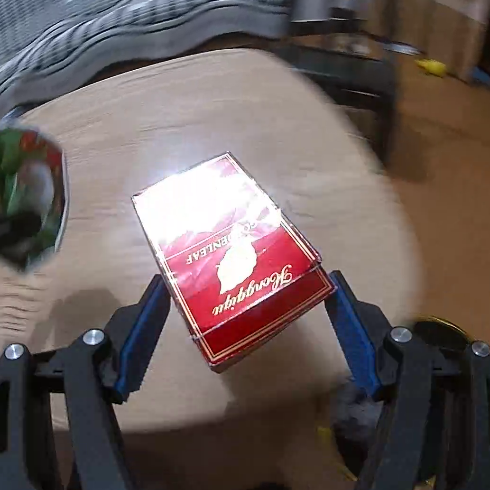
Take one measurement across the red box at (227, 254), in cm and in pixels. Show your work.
Actual size ≈ 4.9 cm
Endpoints: (169, 287), (289, 221)
Size in pixels = √((289 − 169)² + (287 − 221)²) = 137 px
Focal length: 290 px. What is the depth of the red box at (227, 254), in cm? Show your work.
Depth = focal length × actual size ÷ size in pixels = 290 × 4.9 ÷ 137 = 10.4 cm
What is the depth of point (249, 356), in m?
0.152
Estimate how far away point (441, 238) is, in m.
0.653
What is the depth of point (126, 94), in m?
0.389
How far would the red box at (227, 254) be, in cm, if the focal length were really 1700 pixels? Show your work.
Depth = focal length × actual size ÷ size in pixels = 1700 × 4.9 ÷ 137 = 60.8 cm
